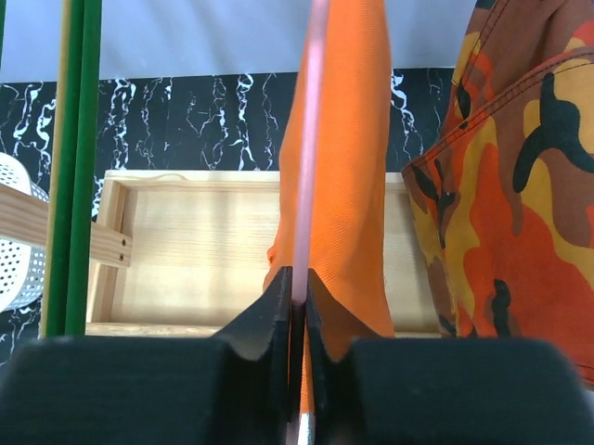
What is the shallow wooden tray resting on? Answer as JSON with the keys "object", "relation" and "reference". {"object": "shallow wooden tray", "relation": "on", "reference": "black surface with white marbled veins"}
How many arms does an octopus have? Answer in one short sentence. An octopus has eight arms.
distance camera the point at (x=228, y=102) 61.2 cm
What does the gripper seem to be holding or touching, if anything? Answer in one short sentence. Its dark jaws seem to be at a long piece of orange fabric, with a thin pink strip running in front of them.
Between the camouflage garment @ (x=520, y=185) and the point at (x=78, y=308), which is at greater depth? The camouflage garment @ (x=520, y=185)
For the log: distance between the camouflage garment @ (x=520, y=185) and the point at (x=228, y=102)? 49.4 cm
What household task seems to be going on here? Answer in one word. Tidying
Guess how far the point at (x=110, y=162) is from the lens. 59.4 cm
